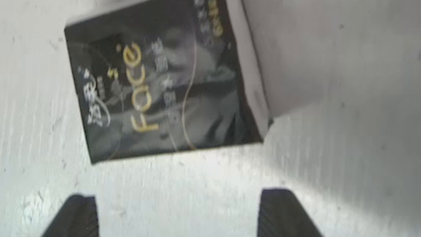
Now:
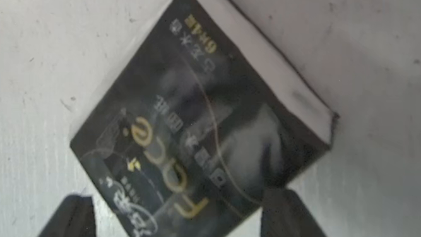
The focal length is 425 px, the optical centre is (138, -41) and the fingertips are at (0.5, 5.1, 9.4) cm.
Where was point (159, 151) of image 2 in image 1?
[139, 75]
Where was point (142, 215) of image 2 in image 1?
[101, 109]
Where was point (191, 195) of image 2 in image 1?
[147, 117]
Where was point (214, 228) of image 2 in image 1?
[153, 146]
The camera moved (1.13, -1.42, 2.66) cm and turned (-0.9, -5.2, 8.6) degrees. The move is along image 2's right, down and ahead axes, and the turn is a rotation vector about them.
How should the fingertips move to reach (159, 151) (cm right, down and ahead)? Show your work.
In image 1: (139, 75)
Lens distortion: small
With the camera's turn undone = (139, 75) rotated by (0.9, 5.2, -8.6) degrees = (194, 64)
Shift in y = 64 - 151 = -87 px
Pixels from centre = 64 - (-41) = 105 px
Depth = (focal length * move down - pixels from centre * move ahead) / shift = (425 * (-1.42) - 105 * 2.66) / (-87) = (-603.5 - 279.3) / (-87) = -882.8 / (-87) = 10.1 cm
Right of the camera ≈ 0.5 cm
Down from the camera ≈ 4.2 cm
From the fingertips = (right, down, depth) - fingertips = (0.5, 4.2, 10.1) - (0.5, 5.1, 9.4) = (0.0, -0.9, 0.7) cm
If I closed now, would that point be between the fingertips? maybe
